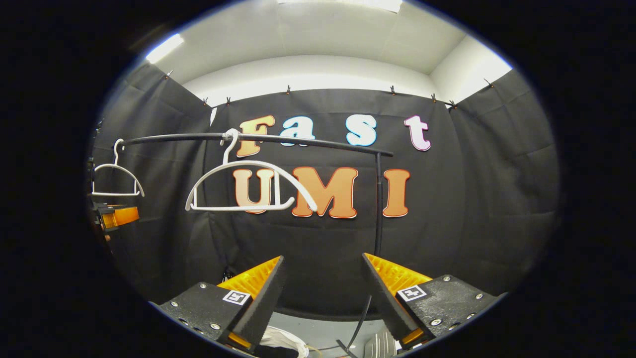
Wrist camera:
(1) Based on this photo, what's the distance between the surface at [223, 262] and the surface at [327, 102] (millimeters)?
Solution: 1718 mm
(2) Relative to the camera, is the surface at [241, 148] farther off than the surface at [349, 157]? (Y/N)
Solution: Y
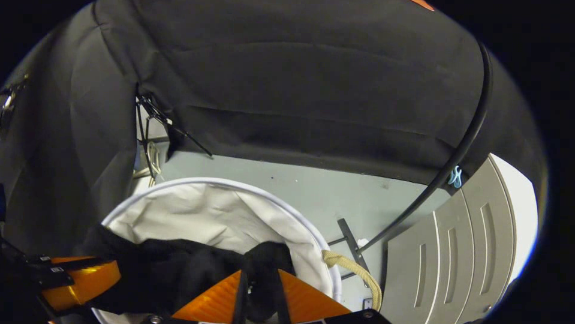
(3) Based on this photo, what's the distance between the surface at [194, 103] and the surface at [334, 66] (millimeters)?
Solution: 650 mm
(4) Relative to the camera, is the surface at [334, 66] farther off than the surface at [194, 103]? (Y/N)
Solution: N
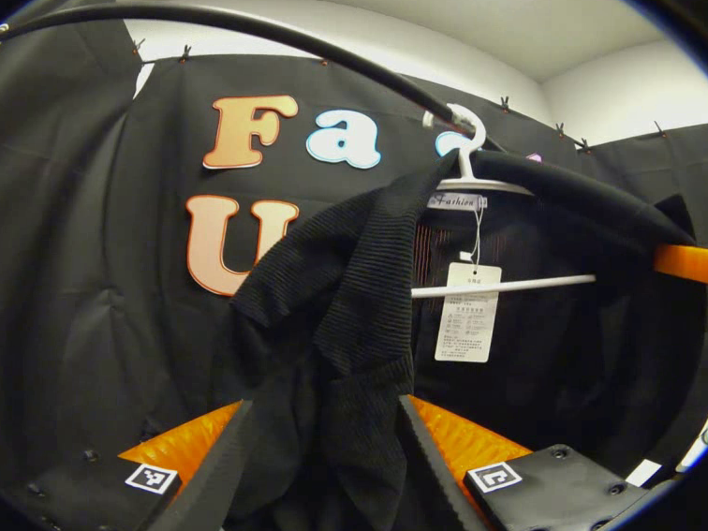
(5) Based on this photo, what's the distance between the surface at [157, 139] and the surface at [475, 218] (millimeters)?
Solution: 1009 mm
(6) Relative to the camera, is the surface at [475, 218] farther off than the surface at [125, 339]? (Y/N)
Solution: N
